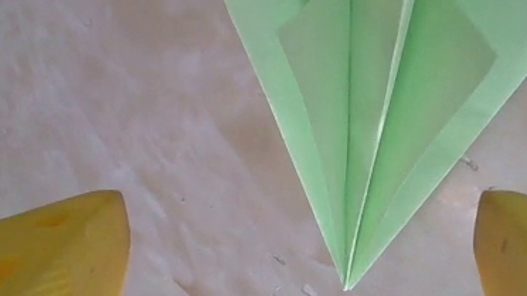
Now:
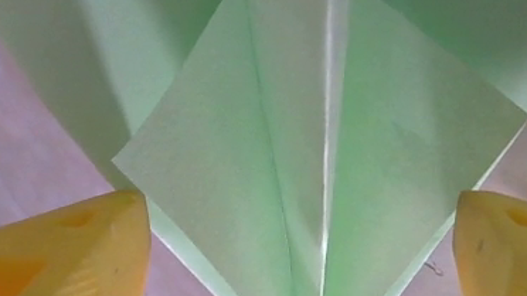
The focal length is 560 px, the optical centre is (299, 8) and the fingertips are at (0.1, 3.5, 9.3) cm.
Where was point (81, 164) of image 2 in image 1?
[176, 94]
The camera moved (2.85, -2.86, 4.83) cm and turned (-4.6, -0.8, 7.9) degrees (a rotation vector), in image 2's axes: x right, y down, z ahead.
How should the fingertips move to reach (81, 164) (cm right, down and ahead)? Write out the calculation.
Match in image 1: (176, 94)
Lens distortion: small
Without the rotation = (176, 94) rotated by (4.6, 0.8, -7.9) degrees = (195, 64)
Parallax in x = 195 - 81 = 114 px
Pixels from centre = 195 - 299 = -104 px
Depth = (focal length * move right - pixels from centre * move ahead) / parallax = (560 * 2.85 - (-104) * 4.83) / 114 = (1596 - (-502.32)) / 114 = 2098.32 / 114 = 18.4 cm
Right of the camera = (x - centre x) * depth / focal length = (81 - 299) * 18.4 / 560 = -7.2 cm
Down from the camera = (y - centre y) * depth / focal length = (164 - 8) * 18.4 / 560 = 5.1 cm
From the fingertips = (right, down, depth) - fingertips = (-7.2, 5.1, 18.4) - (0.1, 3.5, 9.3) = (-7.3, 1.6, 9.1) cm
Would the fingertips close on that exact spot? no
